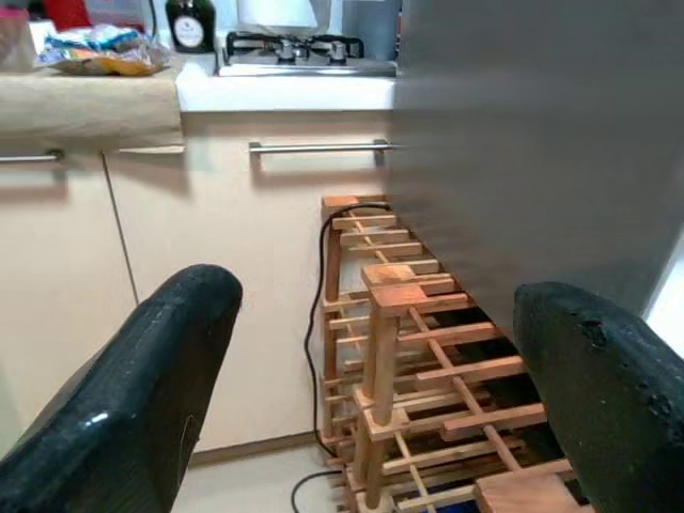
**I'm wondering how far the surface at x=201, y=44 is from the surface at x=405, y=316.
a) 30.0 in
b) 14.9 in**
a

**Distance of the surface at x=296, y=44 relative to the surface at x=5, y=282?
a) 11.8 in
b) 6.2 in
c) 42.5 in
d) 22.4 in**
d

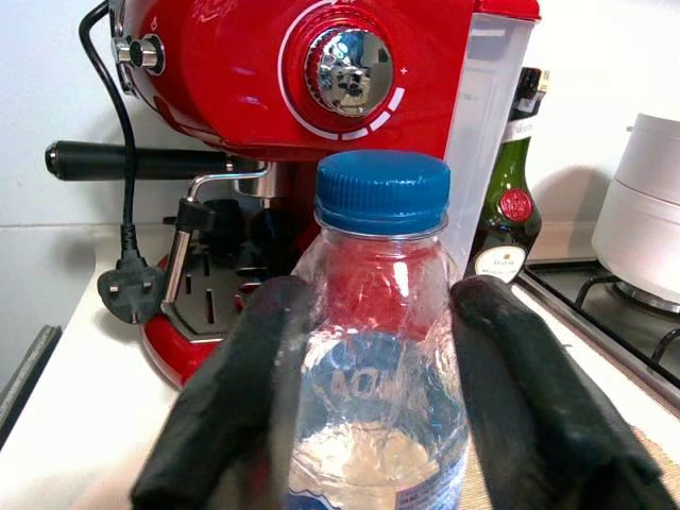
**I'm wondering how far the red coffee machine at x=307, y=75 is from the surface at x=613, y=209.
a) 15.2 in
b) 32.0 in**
a

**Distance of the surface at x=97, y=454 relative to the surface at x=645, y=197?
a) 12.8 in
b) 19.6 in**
b

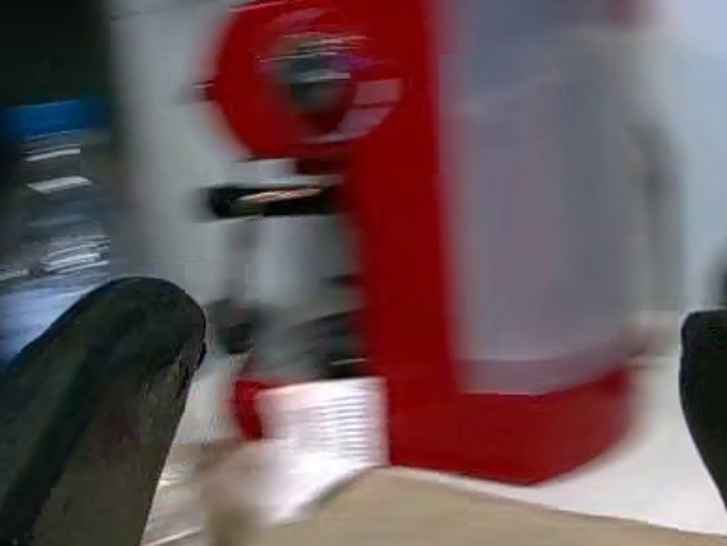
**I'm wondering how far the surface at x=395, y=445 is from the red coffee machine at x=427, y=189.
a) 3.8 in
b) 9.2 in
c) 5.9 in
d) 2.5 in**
c

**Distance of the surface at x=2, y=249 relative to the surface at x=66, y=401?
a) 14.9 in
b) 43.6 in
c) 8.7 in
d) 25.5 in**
c

